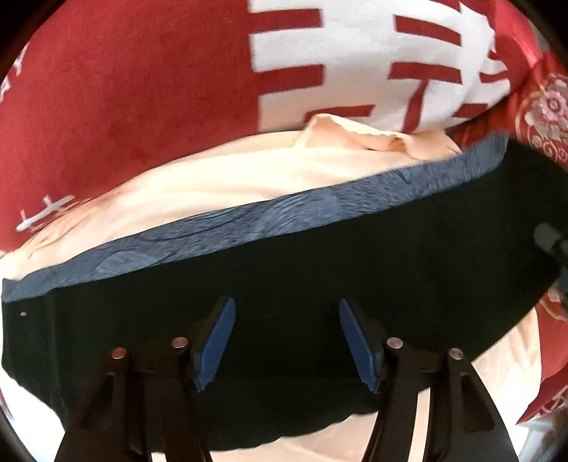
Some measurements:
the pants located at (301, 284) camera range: 12.2 cm
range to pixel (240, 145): 13.7 cm
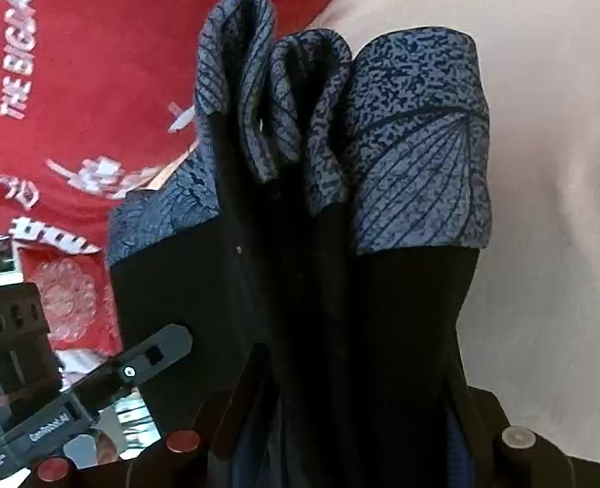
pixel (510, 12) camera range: 14.9 cm
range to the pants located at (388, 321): 8.9 cm
